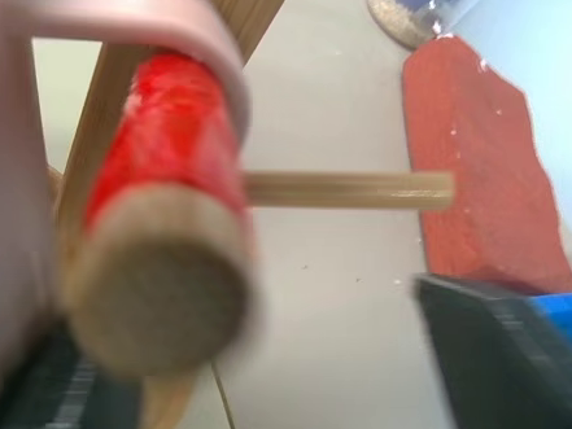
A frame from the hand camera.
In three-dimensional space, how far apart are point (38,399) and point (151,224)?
3.3 centimetres
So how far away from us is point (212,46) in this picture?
6.9 centimetres
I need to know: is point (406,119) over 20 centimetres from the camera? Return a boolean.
true
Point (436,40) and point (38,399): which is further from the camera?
point (436,40)
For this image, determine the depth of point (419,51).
47.0 centimetres
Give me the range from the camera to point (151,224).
4.4 centimetres
